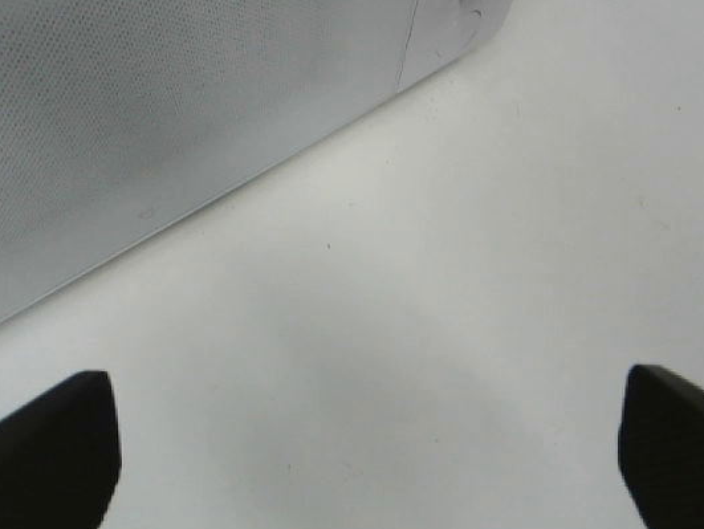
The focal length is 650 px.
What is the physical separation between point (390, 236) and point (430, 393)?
0.072m

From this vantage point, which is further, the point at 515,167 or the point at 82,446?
the point at 515,167

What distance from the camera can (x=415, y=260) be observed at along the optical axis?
0.974 ft

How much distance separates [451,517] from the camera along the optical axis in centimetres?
26.2

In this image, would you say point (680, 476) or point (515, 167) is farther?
point (515, 167)

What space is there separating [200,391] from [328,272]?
0.241 ft

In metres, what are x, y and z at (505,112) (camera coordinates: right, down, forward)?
(0.077, -0.076, 0.324)

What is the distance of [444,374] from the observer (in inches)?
11.04

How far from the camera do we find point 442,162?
1.027 feet

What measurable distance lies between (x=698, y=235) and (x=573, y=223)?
5.9 cm

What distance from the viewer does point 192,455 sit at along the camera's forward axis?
266 mm

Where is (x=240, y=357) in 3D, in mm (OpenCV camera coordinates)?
(-47, 39, 279)

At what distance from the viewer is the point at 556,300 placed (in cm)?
29.4

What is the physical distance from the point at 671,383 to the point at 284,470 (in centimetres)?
18.7

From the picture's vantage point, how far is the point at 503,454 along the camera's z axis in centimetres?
27.1

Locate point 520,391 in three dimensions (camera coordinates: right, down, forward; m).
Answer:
(0.072, 0.054, 0.280)

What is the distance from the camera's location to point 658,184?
0.314 meters

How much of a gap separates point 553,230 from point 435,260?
0.193ft

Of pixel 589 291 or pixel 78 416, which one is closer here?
pixel 78 416

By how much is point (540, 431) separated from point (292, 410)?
104mm

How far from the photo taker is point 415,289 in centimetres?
29.2
